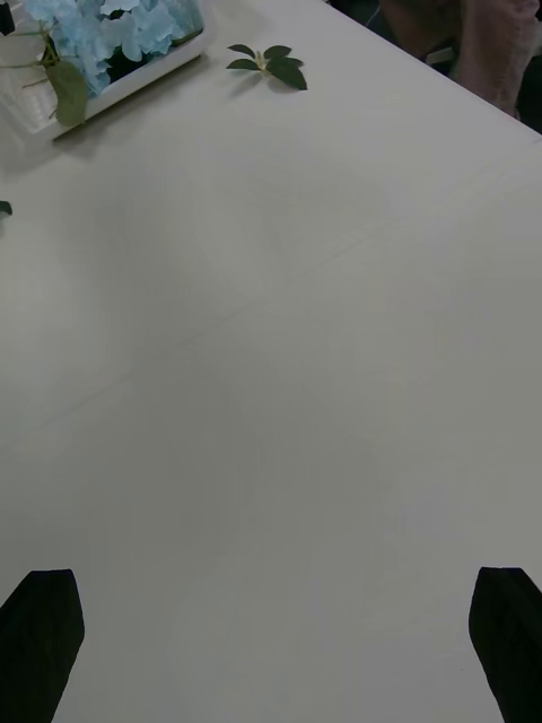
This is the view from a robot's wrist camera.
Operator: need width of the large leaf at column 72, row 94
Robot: 4.8 cm.
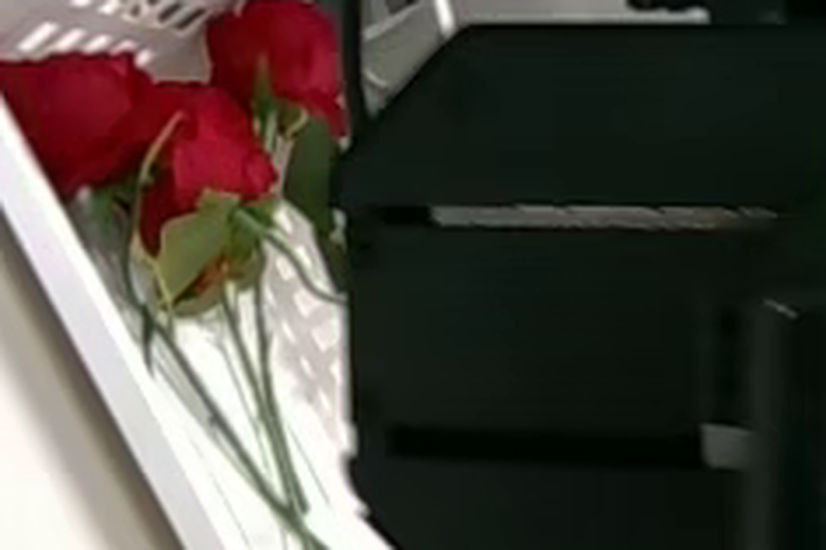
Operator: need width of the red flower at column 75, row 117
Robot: 6.7 cm.
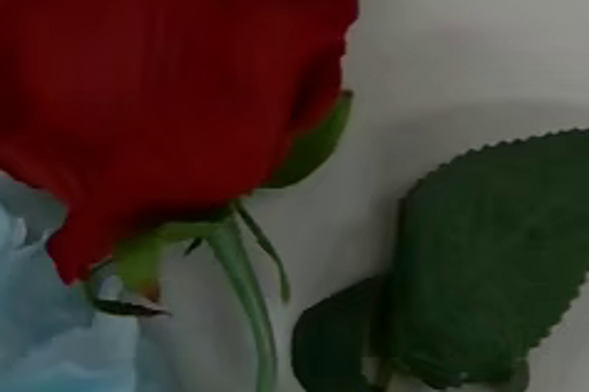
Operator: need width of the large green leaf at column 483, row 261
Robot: 4.3 cm.
